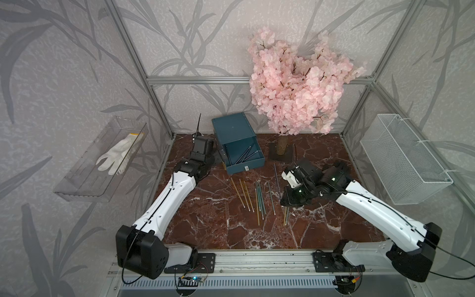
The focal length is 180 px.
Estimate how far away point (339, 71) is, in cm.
64.7
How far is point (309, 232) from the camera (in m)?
0.835
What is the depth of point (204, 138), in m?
0.610
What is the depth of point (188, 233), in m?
0.831
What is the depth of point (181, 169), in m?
0.542
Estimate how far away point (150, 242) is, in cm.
38.8
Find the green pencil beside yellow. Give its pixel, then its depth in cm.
(287, 220), 86.3 cm
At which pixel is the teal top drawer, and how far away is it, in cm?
(246, 155), 91.3 cm
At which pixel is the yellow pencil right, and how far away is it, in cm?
(286, 209), 89.9 cm
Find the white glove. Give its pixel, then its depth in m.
(118, 158), 0.685 m
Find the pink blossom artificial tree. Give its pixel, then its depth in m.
(294, 93), 0.635 m
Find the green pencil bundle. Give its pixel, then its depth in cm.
(260, 196), 93.7 cm
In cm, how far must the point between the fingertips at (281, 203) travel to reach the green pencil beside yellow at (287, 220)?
20.7
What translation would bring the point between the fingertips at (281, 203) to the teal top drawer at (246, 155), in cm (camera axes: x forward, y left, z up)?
20.4, 14.2, 18.1
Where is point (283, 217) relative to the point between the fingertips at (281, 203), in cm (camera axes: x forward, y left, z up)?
16.3, -3.8, -11.7
